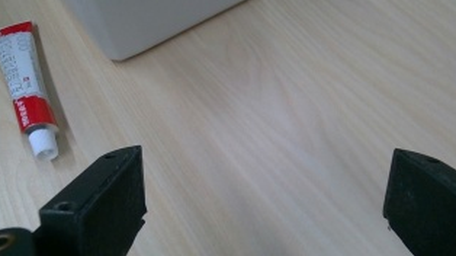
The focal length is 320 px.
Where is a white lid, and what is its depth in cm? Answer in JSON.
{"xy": [42, 140], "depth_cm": 20.1}
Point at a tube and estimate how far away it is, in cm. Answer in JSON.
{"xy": [12, 41], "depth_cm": 24.3}
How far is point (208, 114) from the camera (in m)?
0.233
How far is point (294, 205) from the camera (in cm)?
20.5
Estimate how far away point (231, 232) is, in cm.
19.6
